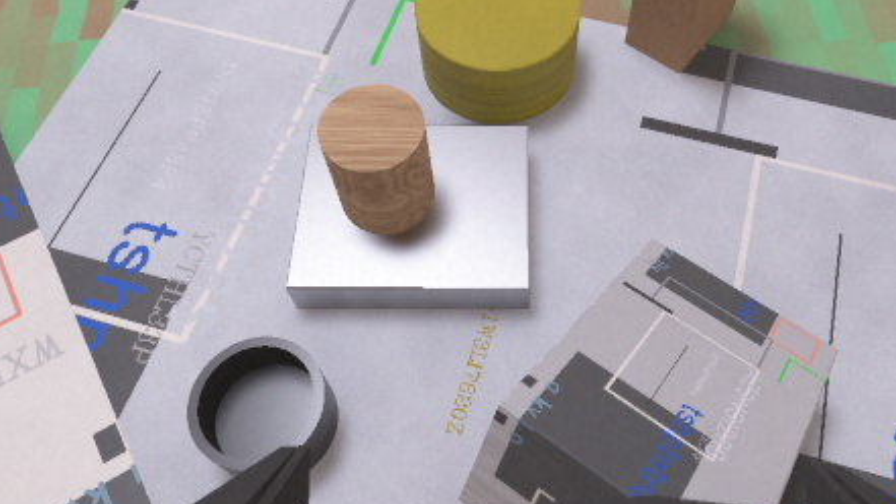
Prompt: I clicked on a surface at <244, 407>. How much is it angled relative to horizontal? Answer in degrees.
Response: ~0°

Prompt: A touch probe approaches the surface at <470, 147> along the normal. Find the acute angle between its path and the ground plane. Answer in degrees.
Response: ~90°

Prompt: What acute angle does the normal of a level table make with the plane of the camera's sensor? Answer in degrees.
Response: ~63°

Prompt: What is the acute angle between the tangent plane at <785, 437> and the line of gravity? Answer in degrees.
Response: ~61°

